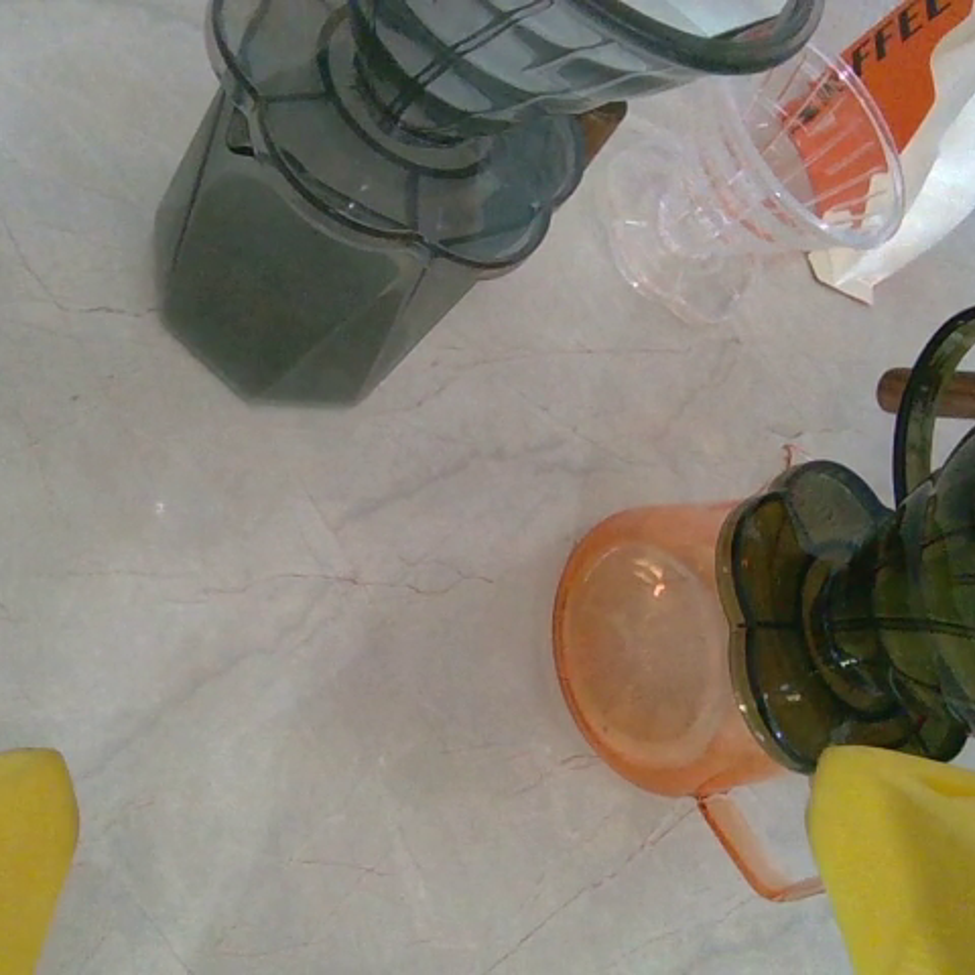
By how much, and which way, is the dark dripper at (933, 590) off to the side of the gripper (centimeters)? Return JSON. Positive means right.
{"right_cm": 10.4}
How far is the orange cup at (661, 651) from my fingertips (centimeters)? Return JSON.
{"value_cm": 21.7}
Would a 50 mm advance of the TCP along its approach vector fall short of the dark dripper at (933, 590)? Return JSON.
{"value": true}
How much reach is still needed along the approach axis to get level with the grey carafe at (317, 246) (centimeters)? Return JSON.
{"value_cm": 12.2}
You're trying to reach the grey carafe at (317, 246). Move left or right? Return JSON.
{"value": "left"}
